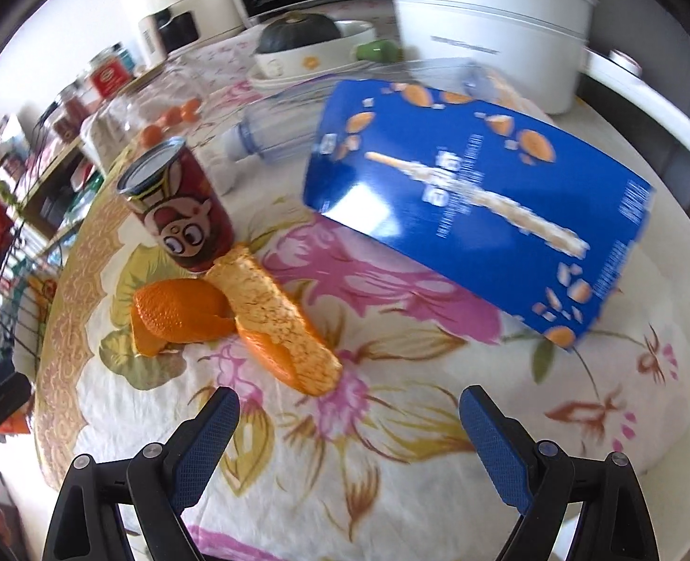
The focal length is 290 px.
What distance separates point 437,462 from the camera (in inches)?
4.15

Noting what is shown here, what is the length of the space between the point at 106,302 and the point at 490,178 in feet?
1.02

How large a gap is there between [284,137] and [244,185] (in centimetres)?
5.4

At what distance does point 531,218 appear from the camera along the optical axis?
105 millimetres

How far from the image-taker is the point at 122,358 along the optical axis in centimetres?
16.9

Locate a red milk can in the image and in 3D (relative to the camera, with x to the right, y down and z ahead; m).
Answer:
(180, 209), at (-0.094, -0.043, 0.144)

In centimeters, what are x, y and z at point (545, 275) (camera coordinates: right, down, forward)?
(8.9, -0.4, 10.7)

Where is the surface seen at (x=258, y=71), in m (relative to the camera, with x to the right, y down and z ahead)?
(-0.110, -0.269, 0.288)

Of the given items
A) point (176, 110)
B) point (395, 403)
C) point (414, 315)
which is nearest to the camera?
point (395, 403)

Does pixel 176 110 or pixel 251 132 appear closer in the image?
pixel 251 132

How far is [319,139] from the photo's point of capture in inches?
6.52

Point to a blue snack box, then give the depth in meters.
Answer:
[481,204], 0.118 meters

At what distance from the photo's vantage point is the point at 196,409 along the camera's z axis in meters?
0.14

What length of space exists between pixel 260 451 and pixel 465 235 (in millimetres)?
146

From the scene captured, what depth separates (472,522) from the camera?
8.6 cm

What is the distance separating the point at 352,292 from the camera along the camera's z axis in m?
0.16

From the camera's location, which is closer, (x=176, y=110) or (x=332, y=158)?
(x=332, y=158)

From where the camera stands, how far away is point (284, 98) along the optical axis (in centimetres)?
19.7

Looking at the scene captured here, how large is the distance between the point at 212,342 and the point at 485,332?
0.15m

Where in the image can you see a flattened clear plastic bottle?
(274, 138)
